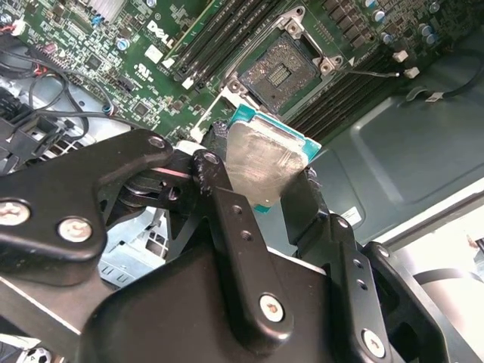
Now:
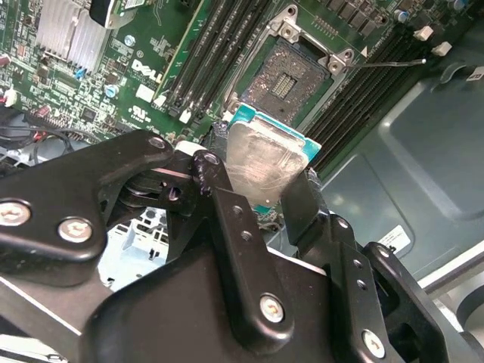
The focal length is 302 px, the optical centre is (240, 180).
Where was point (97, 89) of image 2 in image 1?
[108, 40]
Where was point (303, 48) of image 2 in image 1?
[303, 45]
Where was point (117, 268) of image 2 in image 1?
hidden
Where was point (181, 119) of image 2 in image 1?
[183, 84]
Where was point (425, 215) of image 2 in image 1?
[376, 200]
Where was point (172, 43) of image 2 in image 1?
[189, 14]
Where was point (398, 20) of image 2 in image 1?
[382, 40]
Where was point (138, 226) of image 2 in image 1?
hidden
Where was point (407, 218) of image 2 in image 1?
[362, 202]
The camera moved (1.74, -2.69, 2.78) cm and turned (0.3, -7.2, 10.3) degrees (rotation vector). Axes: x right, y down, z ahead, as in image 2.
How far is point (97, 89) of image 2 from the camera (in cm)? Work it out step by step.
In image 1: (108, 40)
Lens distortion: small
Without the rotation = (108, 40) rotated by (-0.3, 7.2, -10.3) degrees = (130, 70)
Shift in x = 130 - 97 = 33 px
Pixels from centre = 130 - 240 = -110 px
Depth = (focal length * move right - pixels from centre * move ahead) / shift = (302 * 1.74 - (-110) * 2.78) / 33 = (525.48 - (-305.8)) / 33 = 831.28 / 33 = 25.2 cm
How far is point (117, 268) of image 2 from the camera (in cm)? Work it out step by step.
In image 1: hidden, so can't triangulate
Estimated depth ~ 26.1 cm
